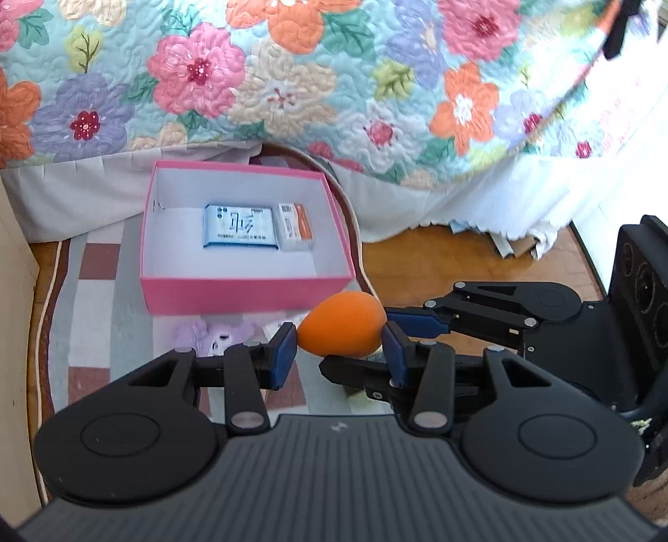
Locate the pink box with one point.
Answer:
(246,298)

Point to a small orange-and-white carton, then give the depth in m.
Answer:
[297, 227], 0.474 m

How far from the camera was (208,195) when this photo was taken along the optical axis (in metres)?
0.42

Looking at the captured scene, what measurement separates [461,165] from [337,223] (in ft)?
0.72

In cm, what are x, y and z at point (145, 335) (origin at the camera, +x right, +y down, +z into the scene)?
(-23.5, 9.6, 32.2)

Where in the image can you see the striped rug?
[100,309]

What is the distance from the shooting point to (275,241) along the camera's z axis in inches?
18.29

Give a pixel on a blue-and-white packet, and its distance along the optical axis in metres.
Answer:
[240,227], 0.446 metres

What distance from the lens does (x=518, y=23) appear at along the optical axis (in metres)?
0.30

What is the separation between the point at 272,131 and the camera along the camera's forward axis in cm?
40.0

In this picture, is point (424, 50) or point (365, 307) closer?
point (365, 307)

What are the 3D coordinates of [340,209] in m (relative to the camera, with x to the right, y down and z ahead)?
(0.008, -0.079, 0.509)

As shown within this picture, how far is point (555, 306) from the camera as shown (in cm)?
15.9

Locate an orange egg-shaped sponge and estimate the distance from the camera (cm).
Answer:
(342, 323), 14.2 cm

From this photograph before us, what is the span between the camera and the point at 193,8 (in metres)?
0.24

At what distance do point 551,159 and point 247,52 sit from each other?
566mm

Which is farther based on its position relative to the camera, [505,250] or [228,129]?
[505,250]

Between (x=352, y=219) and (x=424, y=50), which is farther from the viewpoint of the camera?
(x=352, y=219)

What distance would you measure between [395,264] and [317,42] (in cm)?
41.3

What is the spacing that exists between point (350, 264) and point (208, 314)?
0.20m

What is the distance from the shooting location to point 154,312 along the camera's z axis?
13.15 inches

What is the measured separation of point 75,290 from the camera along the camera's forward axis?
0.996ft

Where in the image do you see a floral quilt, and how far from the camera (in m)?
(292, 84), 0.329 m
